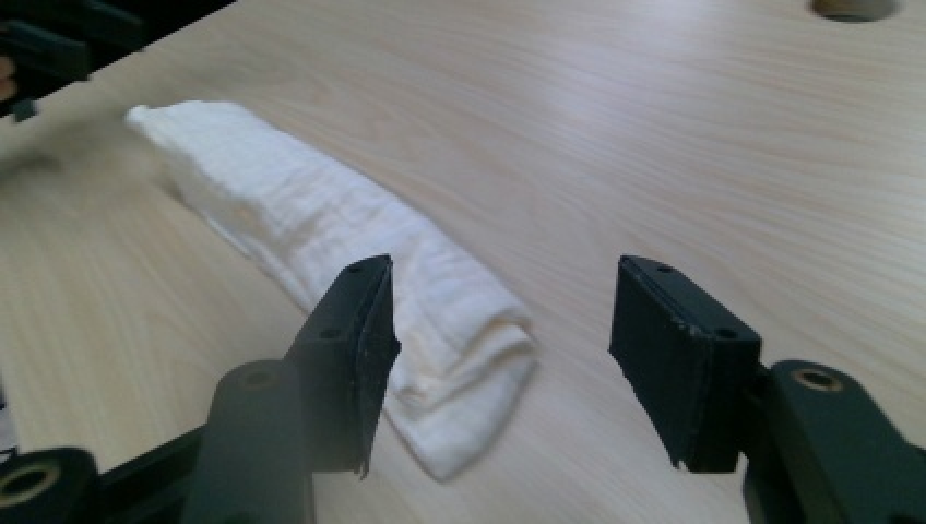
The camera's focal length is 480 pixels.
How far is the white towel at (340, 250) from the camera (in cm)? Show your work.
Physical size ≈ 7.4 cm
Opposite edges: (291, 295), (398, 199)
Size in the image = √((398 - 291)² + (295 - 199)²) = 144 px
Depth = focal length × physical size / size in the image = 480 × 7.4 / 144 = 24.7 cm
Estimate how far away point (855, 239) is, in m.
0.200
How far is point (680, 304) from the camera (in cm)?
8.0
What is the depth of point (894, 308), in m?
0.178
